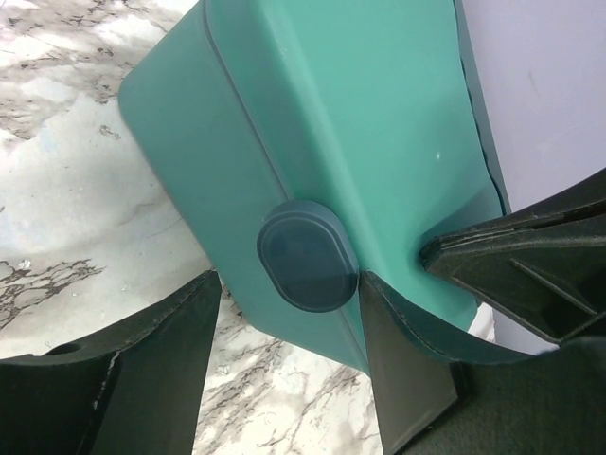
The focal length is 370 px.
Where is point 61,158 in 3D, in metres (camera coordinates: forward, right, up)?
(0.208, -0.139, 0.041)

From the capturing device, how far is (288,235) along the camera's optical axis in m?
0.15

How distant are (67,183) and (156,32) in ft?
0.38

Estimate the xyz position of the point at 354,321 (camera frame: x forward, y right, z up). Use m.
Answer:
(0.183, 0.024, -0.044)

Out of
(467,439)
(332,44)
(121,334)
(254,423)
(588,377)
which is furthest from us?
(254,423)

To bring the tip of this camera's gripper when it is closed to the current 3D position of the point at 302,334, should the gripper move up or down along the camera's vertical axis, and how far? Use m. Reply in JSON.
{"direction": "down", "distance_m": 0.045}

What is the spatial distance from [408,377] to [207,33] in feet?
0.43

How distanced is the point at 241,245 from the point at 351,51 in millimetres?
120

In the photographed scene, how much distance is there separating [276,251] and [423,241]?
7.5 centimetres

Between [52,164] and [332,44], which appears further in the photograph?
[52,164]

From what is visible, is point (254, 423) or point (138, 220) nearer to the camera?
point (138, 220)

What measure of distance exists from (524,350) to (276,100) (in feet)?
2.35

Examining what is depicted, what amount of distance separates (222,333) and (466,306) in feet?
0.56

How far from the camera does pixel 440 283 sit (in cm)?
19.1

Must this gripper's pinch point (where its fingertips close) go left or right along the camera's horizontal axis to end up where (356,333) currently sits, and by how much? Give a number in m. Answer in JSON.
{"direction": "right", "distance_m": 0.032}

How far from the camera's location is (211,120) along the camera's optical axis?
6.52 inches

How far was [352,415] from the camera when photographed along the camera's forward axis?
38.4cm

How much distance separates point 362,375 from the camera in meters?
0.39

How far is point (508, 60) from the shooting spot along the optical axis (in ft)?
1.80

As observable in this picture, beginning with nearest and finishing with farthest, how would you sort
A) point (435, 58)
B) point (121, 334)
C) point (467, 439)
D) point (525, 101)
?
point (467, 439), point (121, 334), point (435, 58), point (525, 101)

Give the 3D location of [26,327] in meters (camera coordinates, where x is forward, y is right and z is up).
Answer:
(0.198, -0.151, -0.051)

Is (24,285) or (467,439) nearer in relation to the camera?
(467,439)

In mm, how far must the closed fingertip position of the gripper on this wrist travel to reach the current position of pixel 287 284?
12

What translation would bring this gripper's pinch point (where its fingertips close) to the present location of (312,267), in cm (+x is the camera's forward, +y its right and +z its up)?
(0.4, 0.9, 0.4)

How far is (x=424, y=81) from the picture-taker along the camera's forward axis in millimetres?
180

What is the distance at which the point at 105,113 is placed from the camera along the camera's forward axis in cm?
22.3

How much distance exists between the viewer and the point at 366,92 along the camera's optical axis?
15.1cm
